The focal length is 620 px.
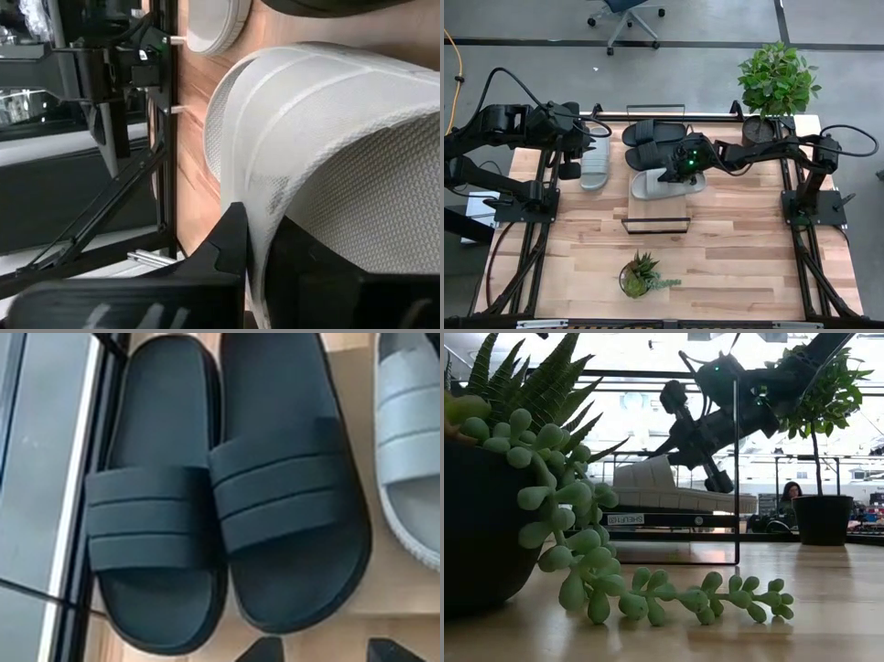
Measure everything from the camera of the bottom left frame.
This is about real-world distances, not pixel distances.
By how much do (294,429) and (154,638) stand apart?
0.167m

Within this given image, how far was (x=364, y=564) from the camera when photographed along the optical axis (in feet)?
1.278

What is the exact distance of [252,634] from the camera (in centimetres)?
46.2

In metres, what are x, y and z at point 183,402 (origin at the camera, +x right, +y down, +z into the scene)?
(-0.025, -0.068, 0.462)

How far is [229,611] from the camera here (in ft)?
1.450

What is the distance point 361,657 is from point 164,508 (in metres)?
0.173

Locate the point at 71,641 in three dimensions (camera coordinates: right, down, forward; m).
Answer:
(-0.120, 0.119, 0.506)

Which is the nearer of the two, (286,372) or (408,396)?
(408,396)

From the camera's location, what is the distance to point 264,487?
1.264 feet

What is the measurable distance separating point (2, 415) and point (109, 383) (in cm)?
19.1

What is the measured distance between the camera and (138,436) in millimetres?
468

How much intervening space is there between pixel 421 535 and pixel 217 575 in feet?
0.466

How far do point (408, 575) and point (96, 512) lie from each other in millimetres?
214

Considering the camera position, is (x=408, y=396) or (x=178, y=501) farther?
(x=178, y=501)

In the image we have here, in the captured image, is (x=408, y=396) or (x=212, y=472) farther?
(x=212, y=472)

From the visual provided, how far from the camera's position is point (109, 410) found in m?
0.571

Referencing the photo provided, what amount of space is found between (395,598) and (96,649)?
0.834 ft

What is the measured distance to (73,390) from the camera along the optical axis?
1.905m

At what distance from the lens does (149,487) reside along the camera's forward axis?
414mm

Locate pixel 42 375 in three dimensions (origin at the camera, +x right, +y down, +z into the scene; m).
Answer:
(-0.531, -0.363, 1.976)

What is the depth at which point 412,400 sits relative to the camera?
325 millimetres
